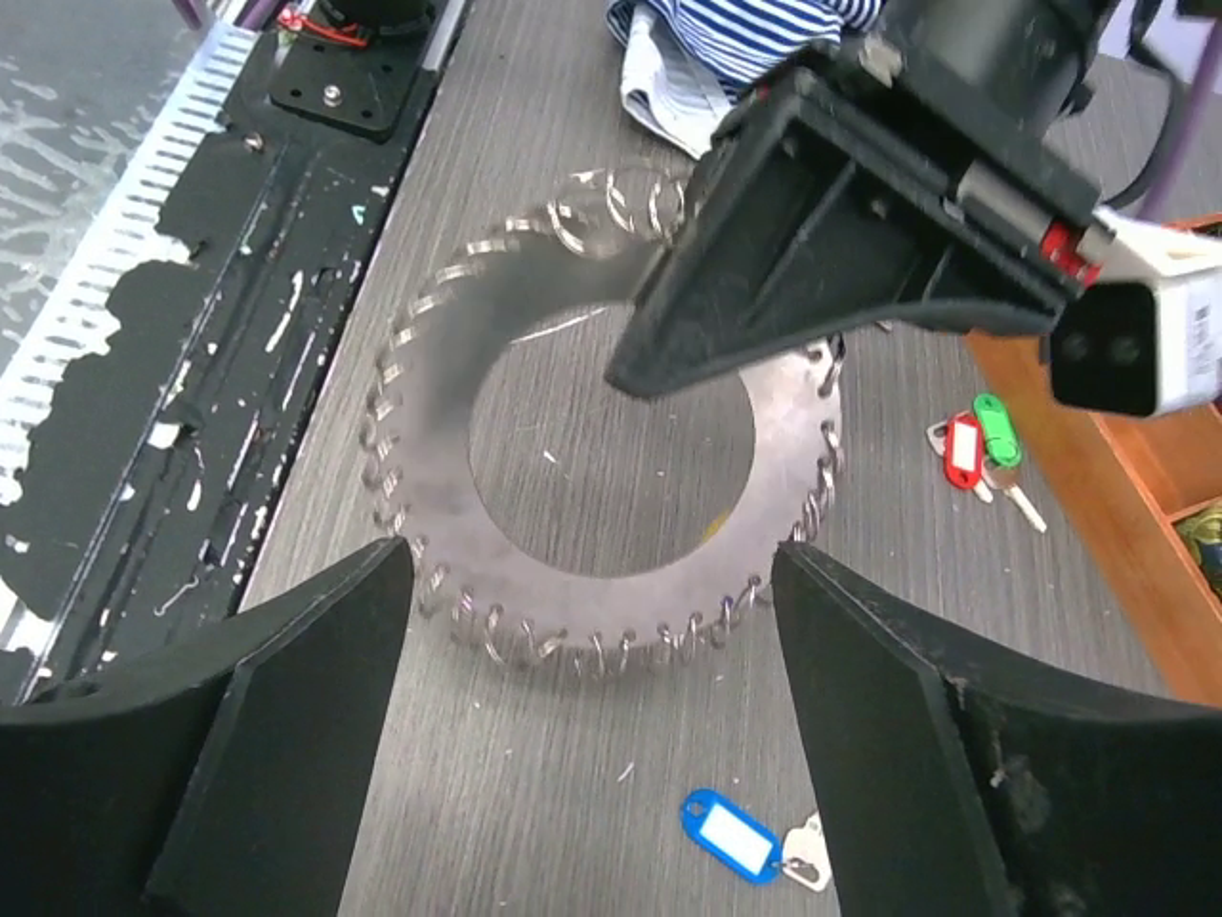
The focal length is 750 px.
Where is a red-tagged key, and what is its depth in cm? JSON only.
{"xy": [965, 440], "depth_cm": 43.4}
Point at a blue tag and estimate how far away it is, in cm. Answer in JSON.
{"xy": [718, 826], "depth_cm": 32.0}
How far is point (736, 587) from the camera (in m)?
0.237
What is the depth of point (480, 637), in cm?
23.0
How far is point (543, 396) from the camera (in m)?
0.390
